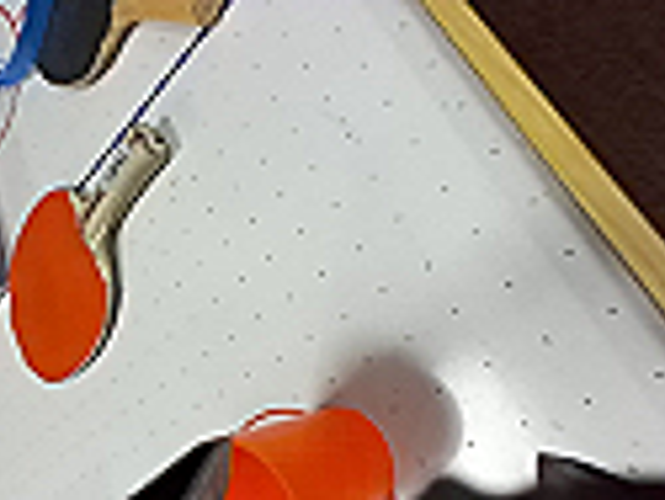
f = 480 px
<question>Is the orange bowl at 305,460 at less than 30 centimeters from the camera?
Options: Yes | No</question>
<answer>Yes</answer>
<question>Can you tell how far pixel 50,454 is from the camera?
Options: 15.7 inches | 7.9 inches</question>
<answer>15.7 inches</answer>
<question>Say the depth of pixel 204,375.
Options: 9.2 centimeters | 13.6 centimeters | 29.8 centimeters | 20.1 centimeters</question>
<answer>29.8 centimeters</answer>
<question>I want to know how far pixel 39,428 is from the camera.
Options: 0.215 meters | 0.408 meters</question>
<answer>0.408 meters</answer>
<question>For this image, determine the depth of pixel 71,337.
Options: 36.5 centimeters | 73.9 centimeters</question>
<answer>36.5 centimeters</answer>
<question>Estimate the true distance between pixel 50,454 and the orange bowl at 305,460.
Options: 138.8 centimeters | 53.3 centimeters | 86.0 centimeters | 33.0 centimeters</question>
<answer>33.0 centimeters</answer>
